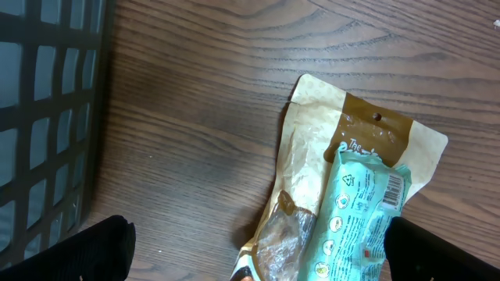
**With sorted(objs, key=lambda o: -o.x), would the teal packet near (369,186) appear before or after a detection at the image's centre column?**
Before

**Which way should the brown pouch near (333,121) slide to reach the farther side edge of the photo, left or right?**
Left

